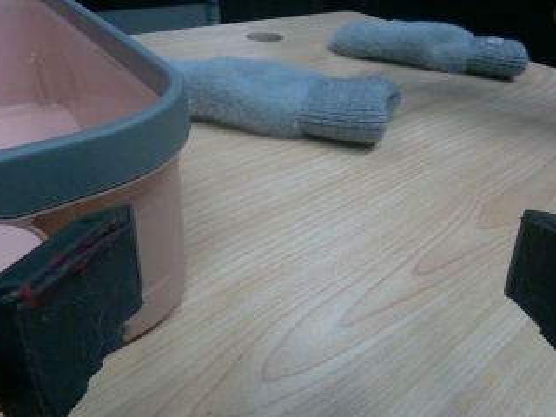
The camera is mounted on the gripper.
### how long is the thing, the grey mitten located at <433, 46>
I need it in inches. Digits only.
8.4

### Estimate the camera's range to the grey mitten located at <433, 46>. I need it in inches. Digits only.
16.6

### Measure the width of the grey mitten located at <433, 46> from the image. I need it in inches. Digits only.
2.0

